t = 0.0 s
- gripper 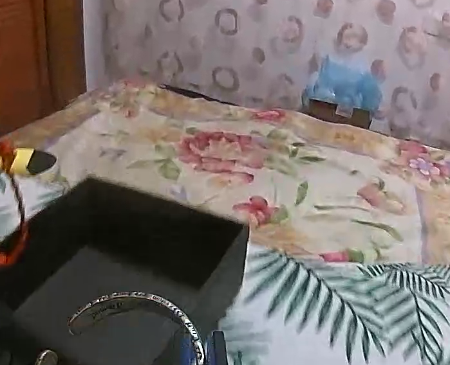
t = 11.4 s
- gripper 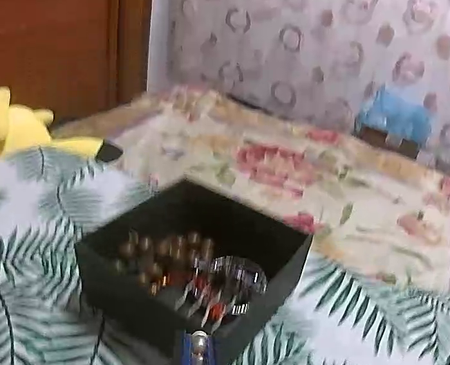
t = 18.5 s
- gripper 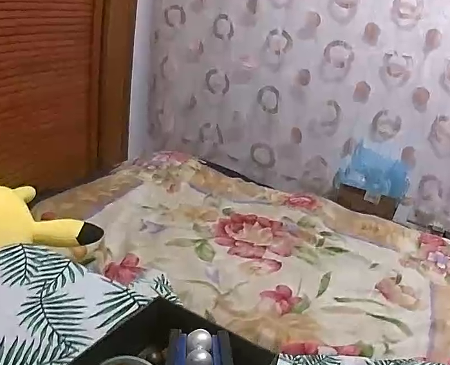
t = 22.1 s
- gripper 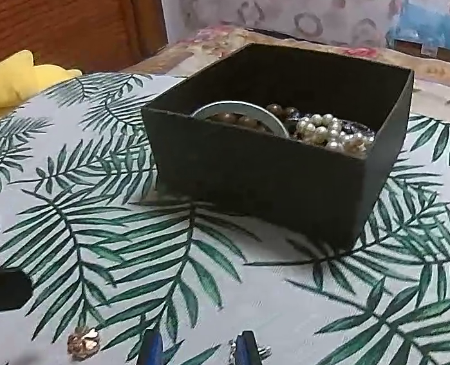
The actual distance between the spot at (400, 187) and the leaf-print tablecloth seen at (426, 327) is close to ten centimetres.
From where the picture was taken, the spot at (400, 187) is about twenty-three centimetres away.
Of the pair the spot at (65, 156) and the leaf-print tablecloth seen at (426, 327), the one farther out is the spot at (65, 156).
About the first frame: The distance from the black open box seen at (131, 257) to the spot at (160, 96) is one hundred twenty-three centimetres.
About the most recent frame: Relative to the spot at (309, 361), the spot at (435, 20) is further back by one hundred fifty centimetres.
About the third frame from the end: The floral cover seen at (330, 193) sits one hundred nine centimetres from the camera.
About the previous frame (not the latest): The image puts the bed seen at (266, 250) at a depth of one hundred thirteen centimetres.
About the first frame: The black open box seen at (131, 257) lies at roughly twenty-eight centimetres from the camera.
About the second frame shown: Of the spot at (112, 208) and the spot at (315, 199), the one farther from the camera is the spot at (315, 199).
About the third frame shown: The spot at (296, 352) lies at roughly seventy-one centimetres from the camera.
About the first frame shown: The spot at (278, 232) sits eighty centimetres from the camera.
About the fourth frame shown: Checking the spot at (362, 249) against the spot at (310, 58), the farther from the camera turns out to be the spot at (310, 58).
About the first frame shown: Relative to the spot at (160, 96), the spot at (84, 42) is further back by eighty-three centimetres.
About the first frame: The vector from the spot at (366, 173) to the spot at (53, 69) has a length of one hundred thirteen centimetres.
